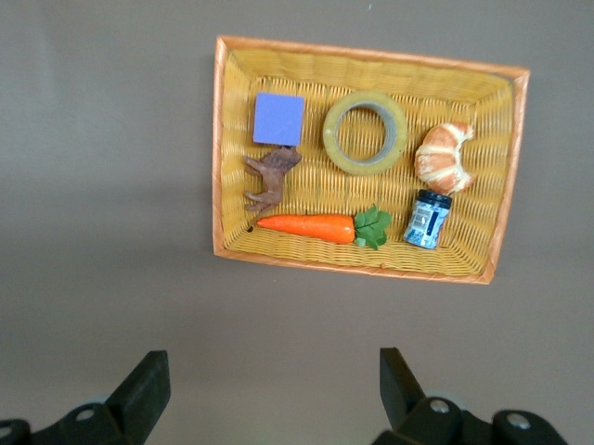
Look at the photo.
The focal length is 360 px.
[request] How far back from the lens is the spot at pixel (441, 244)?
A. 35.9 centimeters B. 54.5 centimeters C. 23.7 centimeters
[reply] B.
[request] Does the spot at pixel (200, 145) sit beyond the 24 centimeters mark from the camera?
A. Yes B. No
[reply] A.
[request] Work out how far the spot at pixel (549, 399) is from the camera's viewpoint.
A. 29.7 centimeters B. 59.8 centimeters
[reply] B.
[request] Please report the distance between the lens and the spot at pixel (126, 190).
A. 53.7 centimeters B. 30.0 centimeters C. 96.2 centimeters D. 172.3 centimeters
[reply] A.
[request] Which one is more in the foreground, the spot at pixel (457, 341) or the spot at pixel (238, 104)?
A. the spot at pixel (238, 104) B. the spot at pixel (457, 341)
[reply] A.
[request] Check: the spot at pixel (216, 428) nearer than 90 centimeters to camera?
A. No B. Yes
[reply] B.
